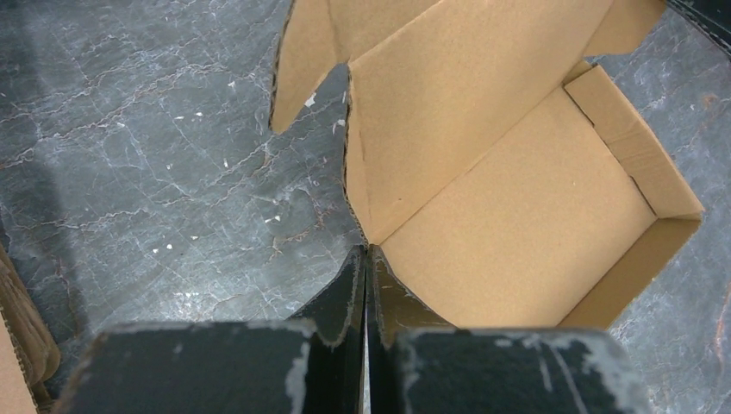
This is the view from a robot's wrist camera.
I need to know which is nearer the camera, pixel (415, 61) or pixel (7, 164).
Answer: Pixel (415, 61).
depth of pixel (393, 316)
Say it as you would aloud.
Answer: Eighty millimetres.
Pixel (396, 258) vs pixel (408, 372): how much deeper into the scene is the first? Say it as you would aloud.
Answer: Two hundred eight millimetres.
